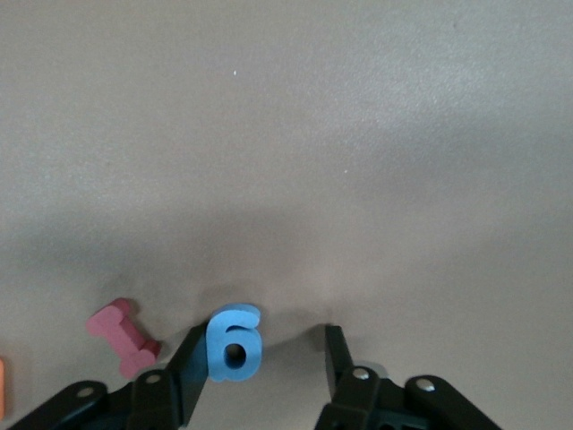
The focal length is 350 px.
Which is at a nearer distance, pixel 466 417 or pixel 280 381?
pixel 466 417

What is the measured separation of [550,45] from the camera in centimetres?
14.6

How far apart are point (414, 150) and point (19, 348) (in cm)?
19.7

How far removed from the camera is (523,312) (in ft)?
0.525

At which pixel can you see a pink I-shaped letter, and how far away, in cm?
[124, 336], 14.7 cm

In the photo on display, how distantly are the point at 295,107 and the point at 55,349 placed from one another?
0.152 metres

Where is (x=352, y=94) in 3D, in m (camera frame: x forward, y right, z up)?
(0.146, 0.027, 0.051)

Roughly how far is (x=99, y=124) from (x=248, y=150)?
0.063m

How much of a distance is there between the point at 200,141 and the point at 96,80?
0.049m

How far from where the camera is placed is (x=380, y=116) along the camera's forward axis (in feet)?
0.483

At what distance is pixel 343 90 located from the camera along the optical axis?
0.478ft

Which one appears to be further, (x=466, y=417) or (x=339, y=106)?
(x=339, y=106)

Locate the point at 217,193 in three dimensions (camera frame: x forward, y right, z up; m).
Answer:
(0.149, -0.031, 0.010)

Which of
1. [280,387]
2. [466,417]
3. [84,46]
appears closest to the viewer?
[466,417]

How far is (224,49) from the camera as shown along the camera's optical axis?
142mm

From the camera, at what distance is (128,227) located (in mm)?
150

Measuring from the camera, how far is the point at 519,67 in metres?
0.147

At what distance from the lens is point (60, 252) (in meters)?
0.150
